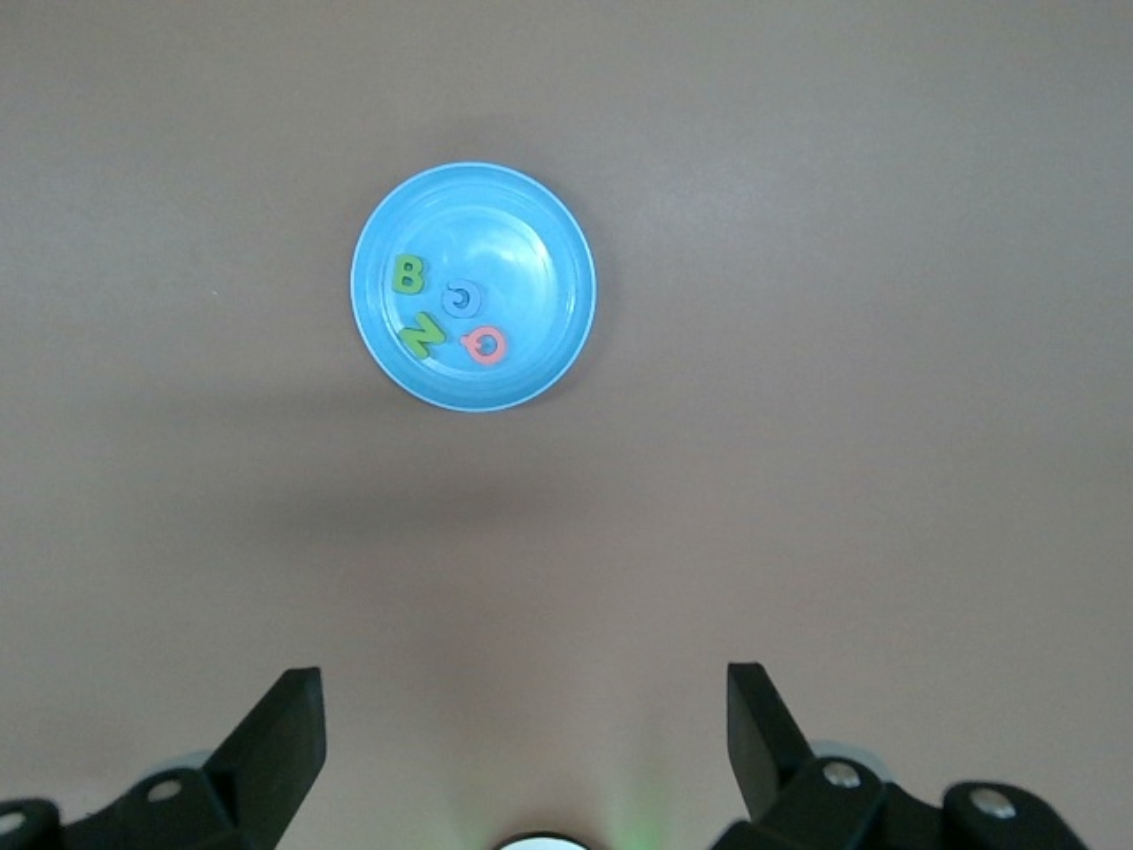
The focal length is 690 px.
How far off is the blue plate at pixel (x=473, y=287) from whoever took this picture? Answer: 22.4 in
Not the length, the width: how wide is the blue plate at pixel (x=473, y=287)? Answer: 7.8 in
